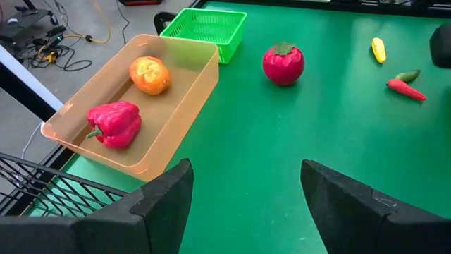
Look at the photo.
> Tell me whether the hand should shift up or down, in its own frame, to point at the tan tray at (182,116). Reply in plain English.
In the gripper frame, pointing straight at the tan tray at (182,116) requires the gripper to move down.
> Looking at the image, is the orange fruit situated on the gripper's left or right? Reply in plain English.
In this image, the orange fruit sits on the gripper's left.
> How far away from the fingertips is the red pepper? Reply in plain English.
The red pepper sits 28.5 cm from the gripper's fingertips.
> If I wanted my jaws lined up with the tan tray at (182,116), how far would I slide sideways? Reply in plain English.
The lateral offset of the tan tray from the gripper fingertips is 7.7 cm to the left.
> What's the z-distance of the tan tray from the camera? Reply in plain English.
The tan tray appears at a camera distance of 34.0 cm.
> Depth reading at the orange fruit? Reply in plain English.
Measured from the camera, the orange fruit is 39.5 cm away.
